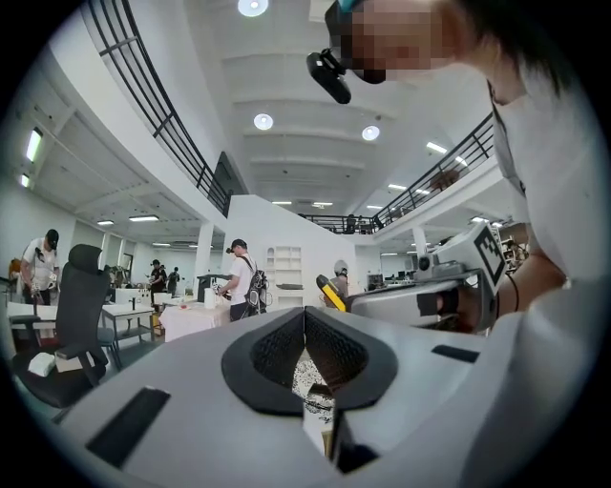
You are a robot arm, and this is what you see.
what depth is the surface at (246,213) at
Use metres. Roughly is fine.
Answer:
Depth: 3.97 metres.
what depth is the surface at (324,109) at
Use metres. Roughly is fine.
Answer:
Depth: 3.32 metres.
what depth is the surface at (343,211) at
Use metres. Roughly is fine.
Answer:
Depth: 8.27 metres.
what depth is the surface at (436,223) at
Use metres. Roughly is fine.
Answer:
Depth: 3.73 metres.
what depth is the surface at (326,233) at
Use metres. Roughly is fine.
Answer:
Depth: 4.07 metres.
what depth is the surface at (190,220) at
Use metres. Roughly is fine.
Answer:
Depth: 3.23 metres.
